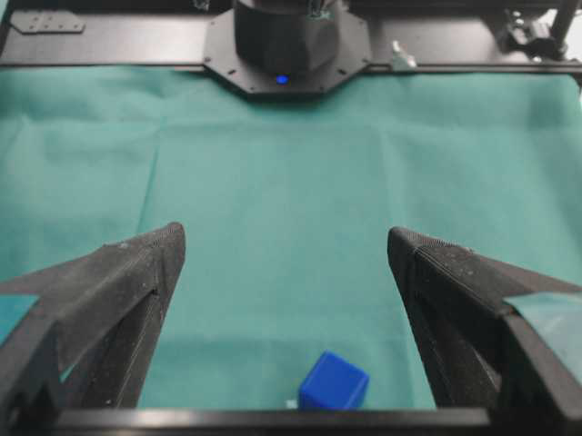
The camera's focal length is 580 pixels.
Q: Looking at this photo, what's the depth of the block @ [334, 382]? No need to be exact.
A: About 39 centimetres.
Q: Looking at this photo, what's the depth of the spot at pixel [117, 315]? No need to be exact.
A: About 11 centimetres.
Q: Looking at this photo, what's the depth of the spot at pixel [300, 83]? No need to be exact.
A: About 64 centimetres.
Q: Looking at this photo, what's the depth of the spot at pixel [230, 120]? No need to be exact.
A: About 63 centimetres.
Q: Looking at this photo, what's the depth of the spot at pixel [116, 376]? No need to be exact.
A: About 13 centimetres.
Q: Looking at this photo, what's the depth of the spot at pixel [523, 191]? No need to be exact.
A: About 57 centimetres.
